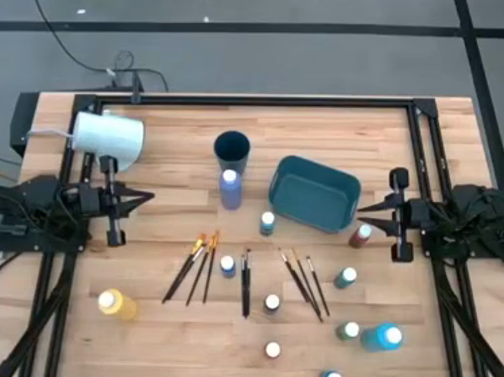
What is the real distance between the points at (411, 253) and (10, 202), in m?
0.79
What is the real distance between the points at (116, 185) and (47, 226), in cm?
19.8
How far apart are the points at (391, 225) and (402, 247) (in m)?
0.04
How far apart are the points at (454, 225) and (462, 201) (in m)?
0.09
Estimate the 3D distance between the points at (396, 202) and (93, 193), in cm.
58.3
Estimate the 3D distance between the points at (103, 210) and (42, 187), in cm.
11.7
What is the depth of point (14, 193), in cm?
85.9
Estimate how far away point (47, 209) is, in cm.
79.3
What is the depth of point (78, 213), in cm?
83.4
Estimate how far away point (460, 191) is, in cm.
78.0
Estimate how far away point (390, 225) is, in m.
0.84
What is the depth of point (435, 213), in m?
0.84
